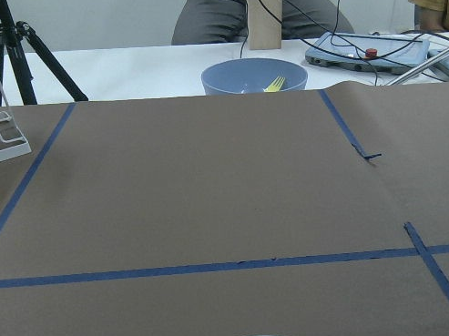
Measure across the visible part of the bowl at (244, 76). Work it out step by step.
Actual size ≈ 19.4 cm
Opposite edges: (201, 77), (306, 73)
Size in the image = √((306 - 201)² + (77 - 73)²) = 105 px
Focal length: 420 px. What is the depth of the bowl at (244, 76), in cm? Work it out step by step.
Distance = focal length × actual size / size in the image = 420 × 19.4 / 105 = 77.6 cm
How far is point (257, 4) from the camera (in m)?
1.150
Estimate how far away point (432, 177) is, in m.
0.480
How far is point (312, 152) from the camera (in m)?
0.530
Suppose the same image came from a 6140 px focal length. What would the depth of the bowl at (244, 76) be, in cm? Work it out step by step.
Distance = focal length × actual size / size in the image = 6140 × 19.4 / 105 = 1134.4 cm
